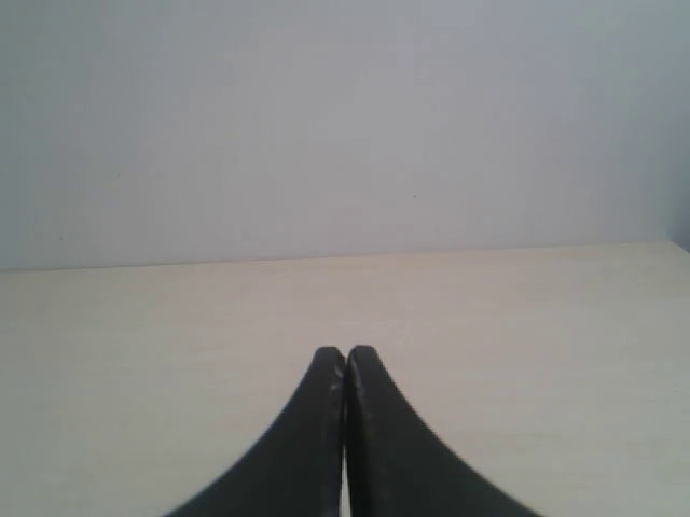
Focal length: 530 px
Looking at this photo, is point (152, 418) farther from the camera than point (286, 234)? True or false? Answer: False.
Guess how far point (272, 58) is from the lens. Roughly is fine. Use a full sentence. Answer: From the viewpoint of this photo, point (272, 58) is 60 centimetres away.
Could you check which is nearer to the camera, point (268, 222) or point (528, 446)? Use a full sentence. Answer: Looking at point (268, 222) and point (528, 446), what sits nearer the lens is point (528, 446).
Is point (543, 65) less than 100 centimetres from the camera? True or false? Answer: True.
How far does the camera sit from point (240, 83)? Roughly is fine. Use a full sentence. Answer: The z-distance from the camera to point (240, 83) is 61 centimetres.
